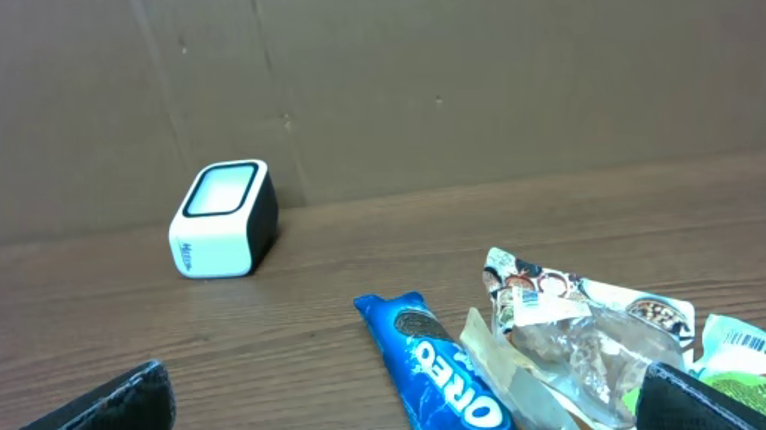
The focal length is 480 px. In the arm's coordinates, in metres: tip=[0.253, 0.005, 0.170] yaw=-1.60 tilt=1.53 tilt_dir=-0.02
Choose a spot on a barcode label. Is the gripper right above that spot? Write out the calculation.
Barcode label: pixel (738, 338)
Where the gripper would land: below the image
Error right in the image ≈ 0.177 m
Error up in the image ≈ 0.151 m
Image right, in the arm's axes = (cos(yaw), sin(yaw)) = (cos(-1.60), sin(-1.60)) = (-0.029, -1.000)
Image up, in the arm's axes = (-sin(yaw), cos(yaw)) = (1.000, -0.029)
Move = error right × image right + error up × image up = 0.177 × (-0.029, -1.000) + 0.151 × (1.000, -0.029) = (0.146, -0.181) m
New position = tip + move = (0.253, 0.005) + (0.146, -0.181) = (0.399, -0.176) m
Distance to move = √(0.146² + (-0.181)²) = 0.233 m
Lined up (within 0.02 m)? 0.233 ≥ 0.02, so no
